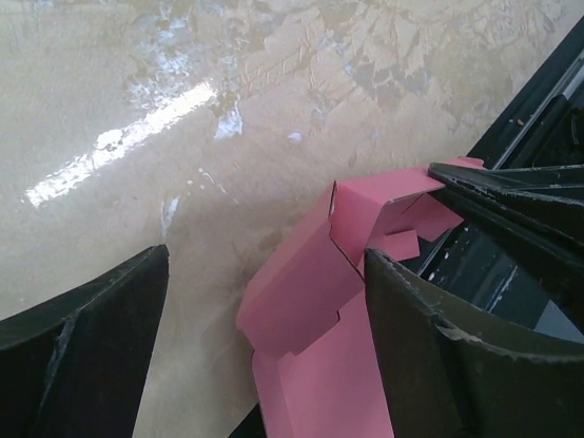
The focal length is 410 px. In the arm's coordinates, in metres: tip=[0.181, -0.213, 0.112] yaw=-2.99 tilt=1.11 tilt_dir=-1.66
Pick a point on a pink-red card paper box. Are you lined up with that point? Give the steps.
Pink-red card paper box: at (303, 319)
Spot straight below the gripper: (194, 264)
Error right in the picture ≈ 0.034 m
Error up in the picture ≈ -0.025 m
Picture right, in the arm's axes = (cos(yaw), sin(yaw)) = (cos(-2.99), sin(-2.99)) = (-0.989, -0.151)
Picture up, in the arm's axes = (-sin(yaw), cos(yaw)) = (0.151, -0.989)
Move = error right × picture right + error up × picture up = 0.034 × (-0.989, -0.151) + (-0.025) × (0.151, -0.989) = (-0.037, 0.020) m
New position = tip + move = (0.181, -0.213) + (-0.037, 0.020) = (0.144, -0.193) m
Distance to move = √((-0.037)² + 0.020²) = 0.042 m
Lined up (within 0.02 m)? 0.042 ≥ 0.02, so no
